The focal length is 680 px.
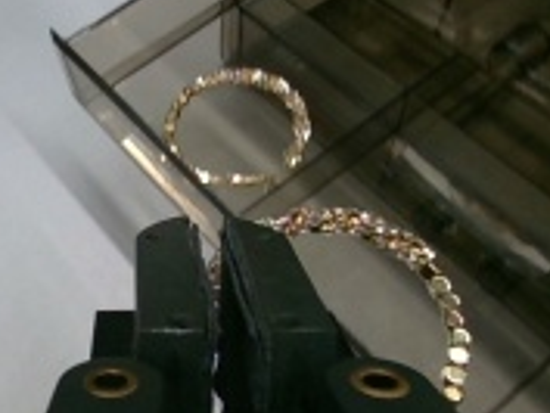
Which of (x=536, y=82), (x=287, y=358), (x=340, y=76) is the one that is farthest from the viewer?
(x=340, y=76)

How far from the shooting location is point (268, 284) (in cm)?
8.4

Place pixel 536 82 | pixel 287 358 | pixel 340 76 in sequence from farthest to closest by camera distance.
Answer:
pixel 340 76 > pixel 536 82 > pixel 287 358

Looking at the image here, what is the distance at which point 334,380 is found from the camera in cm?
7.1

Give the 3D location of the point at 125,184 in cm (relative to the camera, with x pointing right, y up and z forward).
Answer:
(-5.4, 0.8, 23.9)

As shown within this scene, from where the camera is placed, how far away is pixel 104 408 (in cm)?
6.4

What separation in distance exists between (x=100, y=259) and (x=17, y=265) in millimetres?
29

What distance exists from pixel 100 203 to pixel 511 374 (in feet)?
0.461

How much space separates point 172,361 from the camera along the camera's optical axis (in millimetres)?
75

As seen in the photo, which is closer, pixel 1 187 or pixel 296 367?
pixel 296 367

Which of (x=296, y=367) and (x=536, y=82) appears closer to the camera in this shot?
(x=296, y=367)

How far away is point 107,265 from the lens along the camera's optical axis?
220mm

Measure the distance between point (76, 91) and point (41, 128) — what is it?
5.2 centimetres

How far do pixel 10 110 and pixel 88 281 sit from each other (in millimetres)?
85

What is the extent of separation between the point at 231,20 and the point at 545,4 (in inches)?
4.44

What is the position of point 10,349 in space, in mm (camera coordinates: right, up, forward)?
(-83, -45, 201)

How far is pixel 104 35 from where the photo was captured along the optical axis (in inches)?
7.78

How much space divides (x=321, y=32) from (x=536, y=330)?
0.359 ft

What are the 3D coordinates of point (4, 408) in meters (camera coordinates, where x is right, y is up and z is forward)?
(-0.081, -0.061, 0.191)

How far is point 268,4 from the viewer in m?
0.224

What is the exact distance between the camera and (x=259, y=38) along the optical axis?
23.5 cm

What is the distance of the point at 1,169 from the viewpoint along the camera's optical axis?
239mm
